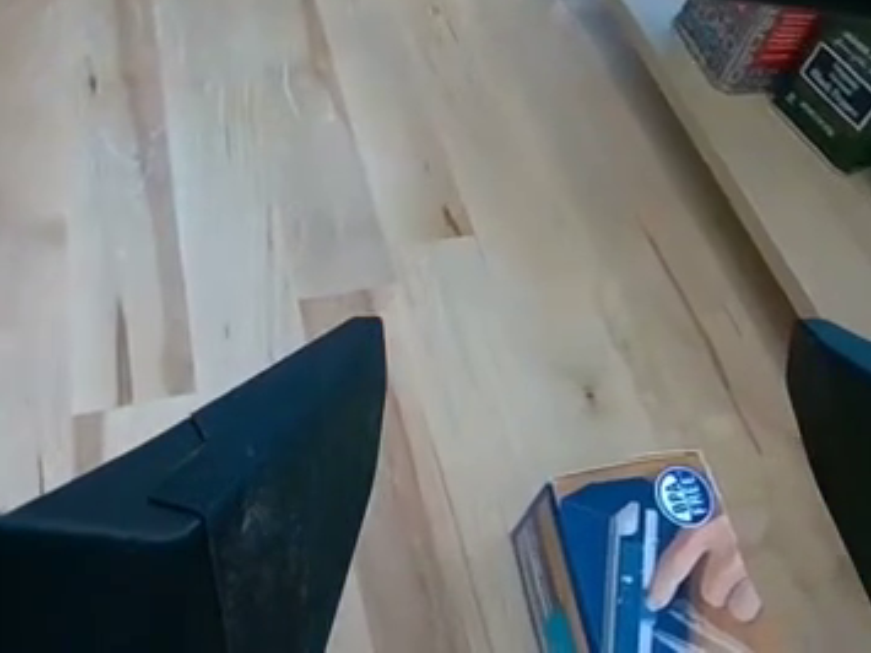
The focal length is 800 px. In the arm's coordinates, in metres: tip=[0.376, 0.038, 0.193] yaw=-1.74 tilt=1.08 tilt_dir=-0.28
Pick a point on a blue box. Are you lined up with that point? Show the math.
Blue box: pixel (626, 541)
Going straight down, the gripper lands: below the picture
Gap right in the picture: about 0.056 m
Gap up in the picture: about 0.026 m
Picture right, in the arm's axes = (cos(yaw), sin(yaw)) = (cos(-1.74), sin(-1.74)) = (-0.168, -0.986)
Picture up, in the arm's axes = (-sin(yaw), cos(yaw)) = (0.986, -0.168)
Move = gap right * picture right + gap up * picture up = 0.056 * (-0.168, -0.986) + 0.026 * (0.986, -0.168) = (0.016, -0.060) m
Goal = tip + move = (0.376, 0.038) + (0.016, -0.060) = (0.392, -0.022) m
Distance to move = sqrt(0.016^2 + (-0.060)^2) = 0.062 m
Lined up (within 0.02 m)? 0.062 >= 0.02, so no
